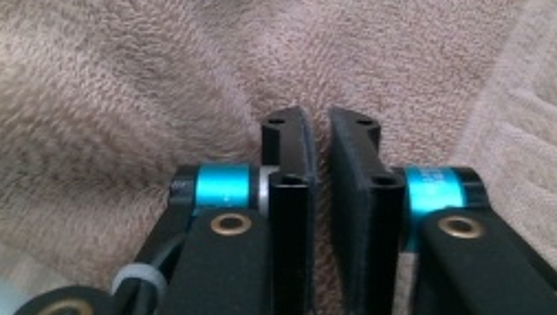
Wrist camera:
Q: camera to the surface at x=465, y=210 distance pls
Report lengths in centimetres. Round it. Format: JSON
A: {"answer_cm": 8}
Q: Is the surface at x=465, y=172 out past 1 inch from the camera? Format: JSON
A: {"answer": true}
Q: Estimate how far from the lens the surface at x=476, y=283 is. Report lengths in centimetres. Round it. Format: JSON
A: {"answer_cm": 6}
